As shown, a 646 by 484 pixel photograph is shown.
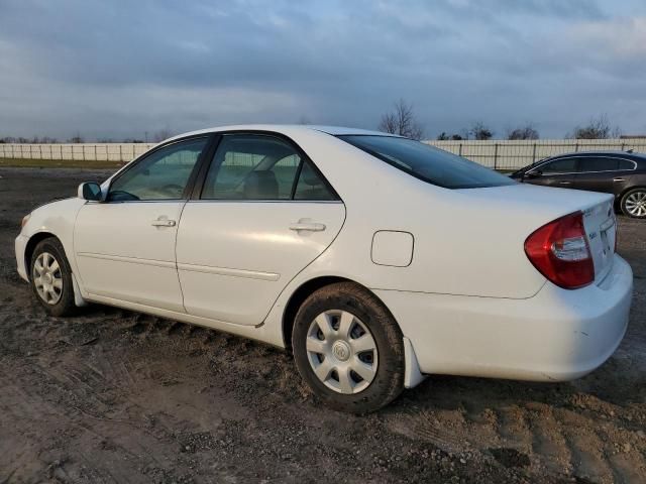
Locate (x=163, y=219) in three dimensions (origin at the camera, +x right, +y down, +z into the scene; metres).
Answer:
(-1.09, -0.15, 3.73)

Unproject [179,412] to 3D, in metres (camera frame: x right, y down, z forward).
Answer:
(-0.81, 0.96, 3.10)

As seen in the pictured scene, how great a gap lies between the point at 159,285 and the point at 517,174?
10803mm

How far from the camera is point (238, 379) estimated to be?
11.6 feet

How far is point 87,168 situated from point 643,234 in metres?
41.3

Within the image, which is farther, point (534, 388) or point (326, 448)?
point (534, 388)

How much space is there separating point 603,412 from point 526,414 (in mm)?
428

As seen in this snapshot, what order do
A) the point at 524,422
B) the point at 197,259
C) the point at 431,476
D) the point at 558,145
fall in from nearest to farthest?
1. the point at 431,476
2. the point at 524,422
3. the point at 197,259
4. the point at 558,145

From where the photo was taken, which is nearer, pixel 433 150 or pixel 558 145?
pixel 433 150

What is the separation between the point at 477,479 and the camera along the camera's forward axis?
8.07 feet

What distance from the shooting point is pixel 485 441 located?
278 centimetres

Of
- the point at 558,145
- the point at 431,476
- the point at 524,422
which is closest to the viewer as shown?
the point at 431,476

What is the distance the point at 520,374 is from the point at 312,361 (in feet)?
3.67

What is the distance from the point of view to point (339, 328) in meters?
2.98

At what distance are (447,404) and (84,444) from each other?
1.96 meters

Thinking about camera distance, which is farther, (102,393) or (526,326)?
(102,393)

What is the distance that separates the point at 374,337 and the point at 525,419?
963 millimetres

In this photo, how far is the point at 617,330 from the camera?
108 inches

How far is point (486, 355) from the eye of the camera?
264 centimetres

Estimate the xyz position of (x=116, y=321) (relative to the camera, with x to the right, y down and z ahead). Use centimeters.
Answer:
(-174, 67, 463)

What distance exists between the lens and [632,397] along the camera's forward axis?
3.23m

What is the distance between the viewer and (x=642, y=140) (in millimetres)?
35781

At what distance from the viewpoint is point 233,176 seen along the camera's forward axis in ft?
11.9
